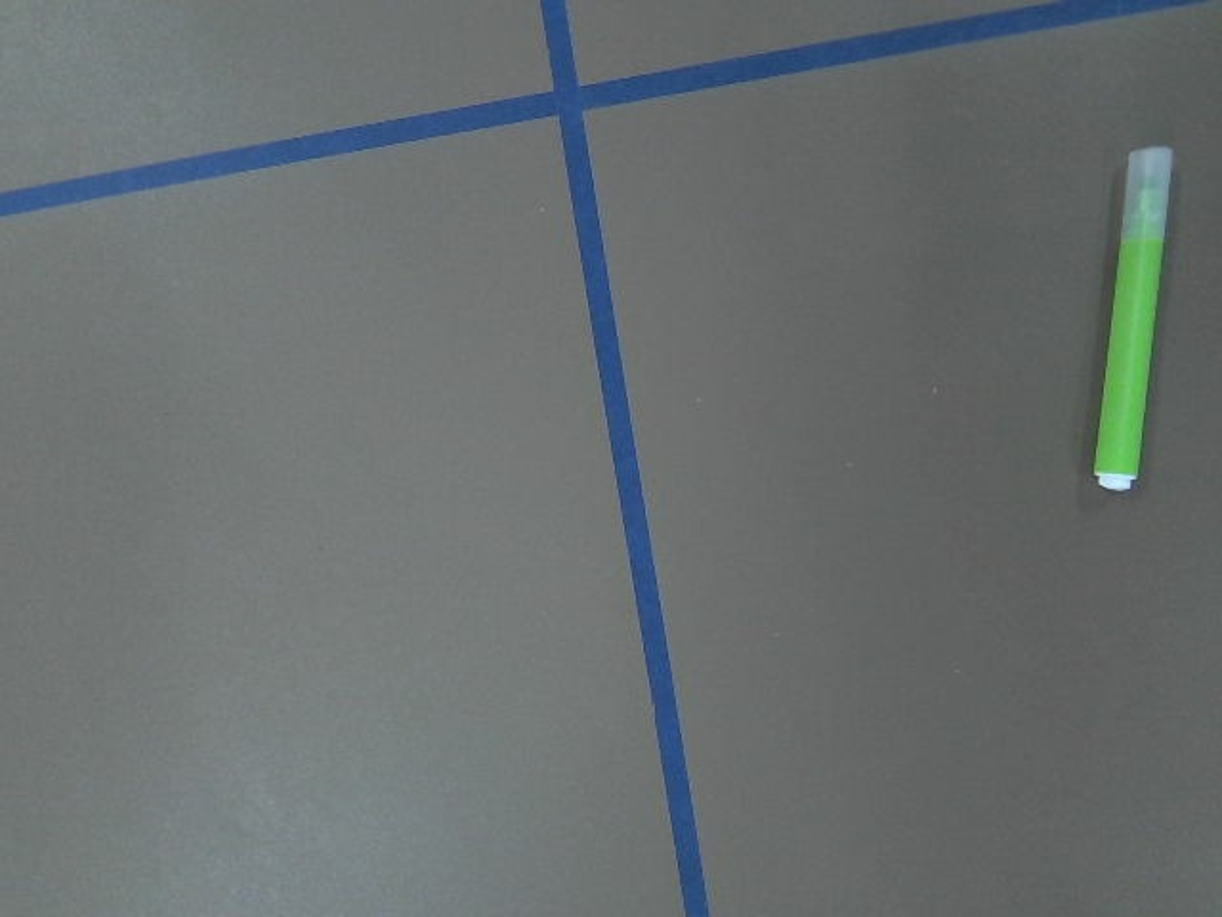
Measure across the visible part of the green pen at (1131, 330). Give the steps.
Actual size ≈ 13.5 cm
Edge pixels: (1114, 489), (1152, 147)
Apparent size = √((1152 - 1114)² + (489 - 147)²) = 344 px
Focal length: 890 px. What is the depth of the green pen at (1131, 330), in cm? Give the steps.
Distance = focal length · actual size / apparent size = 890 · 13.5 / 344 = 34.9 cm
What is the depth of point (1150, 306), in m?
0.348
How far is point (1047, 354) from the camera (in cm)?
36.4
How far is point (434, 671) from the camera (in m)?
0.384
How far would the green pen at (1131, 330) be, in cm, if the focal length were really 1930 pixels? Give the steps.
Distance = focal length · actual size / apparent size = 1930 · 13.5 / 344 = 75.7 cm
